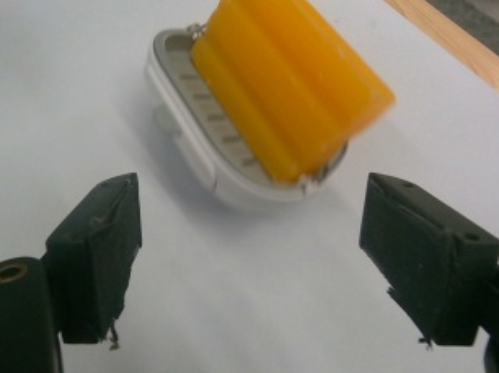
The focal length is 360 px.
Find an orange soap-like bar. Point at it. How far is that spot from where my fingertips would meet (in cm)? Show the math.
Where the fingertips would meet: pixel (249, 197), depth ~ 11.2 cm
Orange soap-like bar: pixel (299, 92), depth ~ 17.9 cm
Ahead = object depth - fingertip depth = 17.9 - 11.2 = 6.7 cm
Right of the fingertips ~ 3.1 cm
Down from the fingertips ~ -5.0 cm
Straight-line distance = sqrt(ahead**2 + right**2 + down**2) = sqrt(6.7**2 + 3.1**2 + (-5.0)**2) = 8.9 cm
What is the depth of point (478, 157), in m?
0.249
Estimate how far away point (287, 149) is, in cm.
18.5
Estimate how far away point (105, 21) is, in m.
0.286
